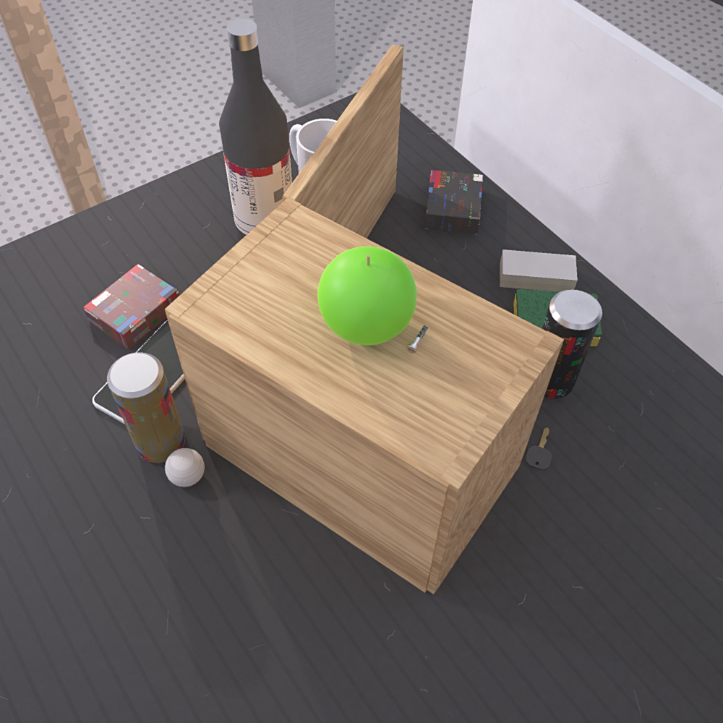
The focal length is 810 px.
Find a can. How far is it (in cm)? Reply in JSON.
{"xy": [146, 405], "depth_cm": 77.3}
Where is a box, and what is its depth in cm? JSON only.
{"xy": [454, 202], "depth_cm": 106.2}
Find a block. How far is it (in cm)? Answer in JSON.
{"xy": [538, 271], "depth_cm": 99.8}
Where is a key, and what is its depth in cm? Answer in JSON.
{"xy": [539, 454], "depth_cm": 87.1}
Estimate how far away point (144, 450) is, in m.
0.840
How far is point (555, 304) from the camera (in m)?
0.824
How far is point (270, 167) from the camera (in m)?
0.919
